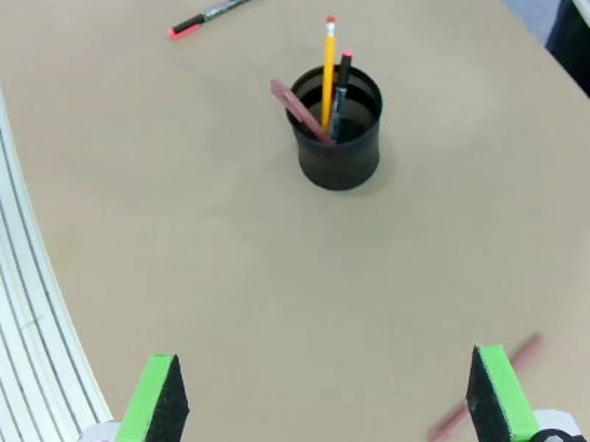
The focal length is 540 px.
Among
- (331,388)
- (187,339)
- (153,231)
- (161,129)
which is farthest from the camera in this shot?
(161,129)

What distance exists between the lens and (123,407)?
0.481 meters

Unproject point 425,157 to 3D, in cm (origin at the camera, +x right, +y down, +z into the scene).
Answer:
(13.1, -6.4, 52.9)

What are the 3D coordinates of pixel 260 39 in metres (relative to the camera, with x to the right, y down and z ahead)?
(-0.041, -0.211, 0.602)

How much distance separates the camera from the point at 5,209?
72.3 cm

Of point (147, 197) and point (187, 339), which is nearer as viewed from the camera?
point (187, 339)

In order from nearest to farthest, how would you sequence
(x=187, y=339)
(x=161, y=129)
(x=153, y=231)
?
(x=187, y=339)
(x=153, y=231)
(x=161, y=129)

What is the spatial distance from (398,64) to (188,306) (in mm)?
340

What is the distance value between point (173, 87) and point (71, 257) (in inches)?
8.73

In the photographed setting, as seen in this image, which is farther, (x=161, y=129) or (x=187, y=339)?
(x=161, y=129)

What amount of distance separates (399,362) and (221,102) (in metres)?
0.331

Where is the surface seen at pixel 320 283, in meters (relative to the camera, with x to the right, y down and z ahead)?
(0.023, 0.058, 0.500)

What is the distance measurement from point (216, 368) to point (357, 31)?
15.62 inches

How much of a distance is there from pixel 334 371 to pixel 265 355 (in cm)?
6.5

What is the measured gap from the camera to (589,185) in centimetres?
49.6

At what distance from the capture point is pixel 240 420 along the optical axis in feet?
1.526

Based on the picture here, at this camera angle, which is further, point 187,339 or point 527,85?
point 527,85

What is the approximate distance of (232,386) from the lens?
476 mm

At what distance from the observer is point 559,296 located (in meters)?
0.465

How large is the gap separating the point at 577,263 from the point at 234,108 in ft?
1.283

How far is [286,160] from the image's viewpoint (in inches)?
21.48

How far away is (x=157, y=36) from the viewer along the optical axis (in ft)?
2.049

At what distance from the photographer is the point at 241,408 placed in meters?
0.468
